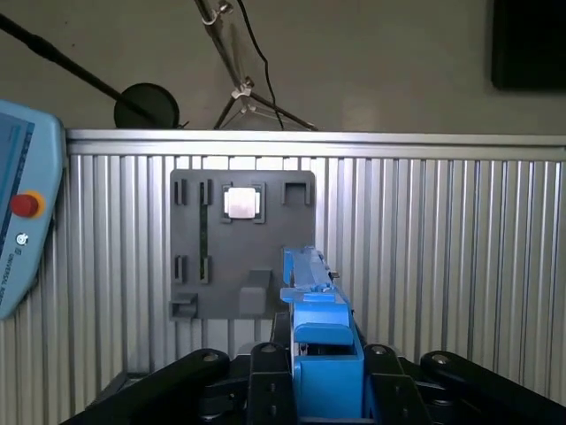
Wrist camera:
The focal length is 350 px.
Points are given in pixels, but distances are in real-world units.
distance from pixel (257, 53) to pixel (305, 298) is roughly 1.341 meters
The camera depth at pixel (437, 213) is 0.512 meters.
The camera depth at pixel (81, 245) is 0.499 meters.
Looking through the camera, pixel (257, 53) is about 1.304 meters away.
